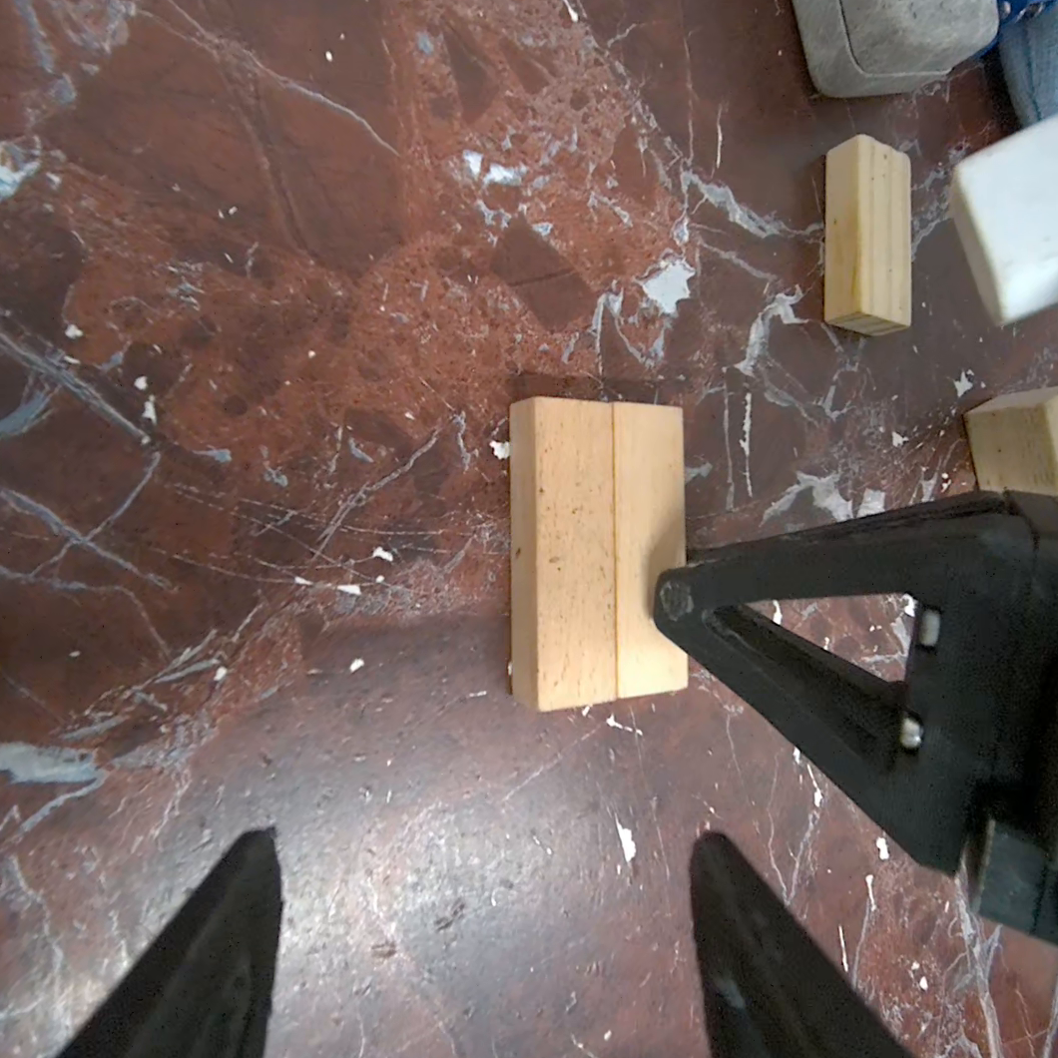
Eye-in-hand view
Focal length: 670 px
Input: How wide is the plank at pixel <560, 450>, so I know how far to open the claw? [inches] Reply in plain English.
Output: The width across the plank at pixel <560, 450> works out to 1.1 inches.
Input: I need the actual distance from the pale wood block at pixel <1032, 454> to the plank at pixel <560, 450>, not the on-screen one. [inches] Reply in plain English.
Output: The actual distance between the pale wood block at pixel <1032, 454> and the plank at pixel <560, 450> is close to 8.4 inches.
Input: What distance separates the pale wood block at pixel <1032, 454> from the camera? [inches] Reply in plain English.
Output: In this image, the depth of the pale wood block at pixel <1032, 454> is roughly 10.4 inches.
